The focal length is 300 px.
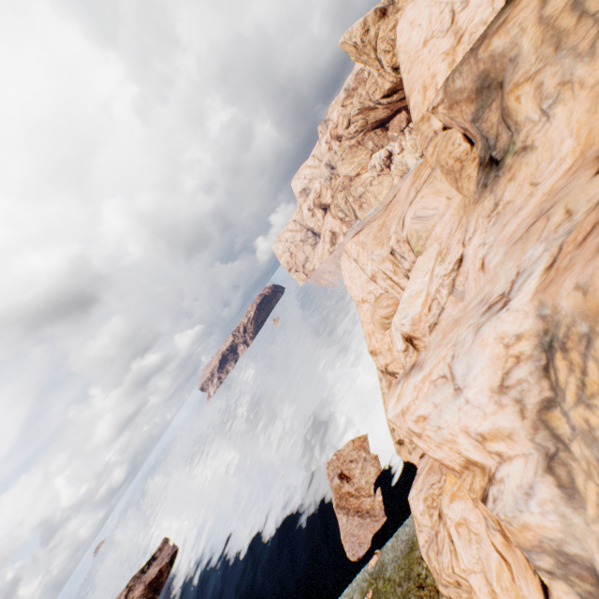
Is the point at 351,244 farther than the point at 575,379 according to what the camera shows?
Yes

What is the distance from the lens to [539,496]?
5.19 m

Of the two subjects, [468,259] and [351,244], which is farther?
[351,244]

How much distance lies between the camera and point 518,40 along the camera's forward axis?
33.9 feet

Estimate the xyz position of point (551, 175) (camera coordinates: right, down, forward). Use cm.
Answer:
(726, -357, 862)

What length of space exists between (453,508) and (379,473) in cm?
2228

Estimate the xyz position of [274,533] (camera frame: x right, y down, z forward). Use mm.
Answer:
(-3949, 37181, 47688)

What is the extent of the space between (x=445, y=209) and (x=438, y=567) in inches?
865

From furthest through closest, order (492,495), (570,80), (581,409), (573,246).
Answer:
(570,80), (492,495), (573,246), (581,409)

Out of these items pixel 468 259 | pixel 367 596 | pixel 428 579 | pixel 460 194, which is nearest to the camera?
pixel 468 259

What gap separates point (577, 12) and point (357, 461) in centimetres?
4326

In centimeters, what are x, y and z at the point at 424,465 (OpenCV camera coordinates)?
(1036, 1378, 2484)

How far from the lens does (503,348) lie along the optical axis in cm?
620

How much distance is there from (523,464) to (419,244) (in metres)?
14.3

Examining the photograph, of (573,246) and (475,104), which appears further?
(475,104)

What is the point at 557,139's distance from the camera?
8680mm

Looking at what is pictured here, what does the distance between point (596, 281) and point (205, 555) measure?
282 ft

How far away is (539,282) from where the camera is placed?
5.87m

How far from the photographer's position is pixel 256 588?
43219 millimetres

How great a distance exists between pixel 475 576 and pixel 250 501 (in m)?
58.0

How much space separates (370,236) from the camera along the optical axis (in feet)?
89.4

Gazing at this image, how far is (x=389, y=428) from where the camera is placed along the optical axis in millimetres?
35969

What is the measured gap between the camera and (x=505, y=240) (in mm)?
9125
